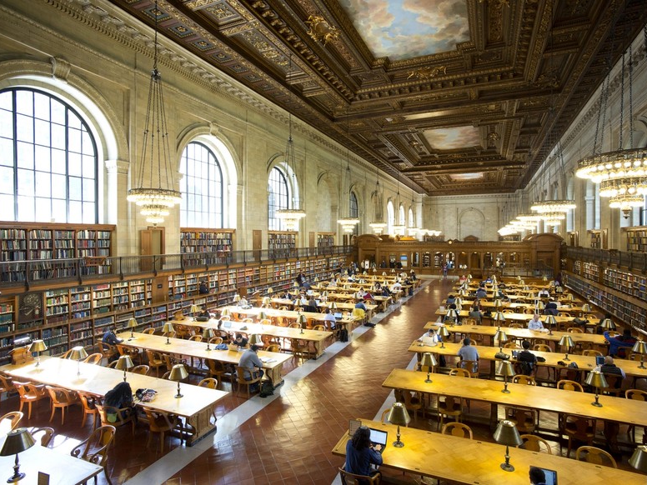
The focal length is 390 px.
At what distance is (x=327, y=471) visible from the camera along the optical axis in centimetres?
494

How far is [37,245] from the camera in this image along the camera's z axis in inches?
384

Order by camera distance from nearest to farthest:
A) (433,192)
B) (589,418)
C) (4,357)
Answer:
(589,418) < (4,357) < (433,192)

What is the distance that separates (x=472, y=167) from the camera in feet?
96.3

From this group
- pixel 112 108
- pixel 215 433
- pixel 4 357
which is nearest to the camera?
pixel 215 433

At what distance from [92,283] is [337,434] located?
7526mm

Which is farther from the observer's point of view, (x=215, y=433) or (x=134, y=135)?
(x=134, y=135)

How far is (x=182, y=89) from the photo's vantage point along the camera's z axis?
45.5 feet

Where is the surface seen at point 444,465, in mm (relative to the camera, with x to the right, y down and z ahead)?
(1208, 2215, 3805)

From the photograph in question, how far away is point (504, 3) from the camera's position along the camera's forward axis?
31.8 feet

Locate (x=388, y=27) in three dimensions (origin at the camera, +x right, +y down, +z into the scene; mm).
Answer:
(1969, -6425, 11503)

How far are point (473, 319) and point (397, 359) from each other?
2.91 m

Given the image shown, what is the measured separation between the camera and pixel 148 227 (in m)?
12.5

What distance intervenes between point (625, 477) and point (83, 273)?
11142mm

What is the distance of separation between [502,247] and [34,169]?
2549cm

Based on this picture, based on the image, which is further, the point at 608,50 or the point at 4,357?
the point at 608,50

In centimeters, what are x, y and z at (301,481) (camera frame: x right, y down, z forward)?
(-27, 293, 475)

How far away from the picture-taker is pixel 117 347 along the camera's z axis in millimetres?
8768

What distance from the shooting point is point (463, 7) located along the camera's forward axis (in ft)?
34.1

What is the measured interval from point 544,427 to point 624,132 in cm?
1232

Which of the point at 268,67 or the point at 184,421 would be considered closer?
the point at 184,421

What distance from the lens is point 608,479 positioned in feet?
11.5

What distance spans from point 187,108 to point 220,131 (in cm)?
189
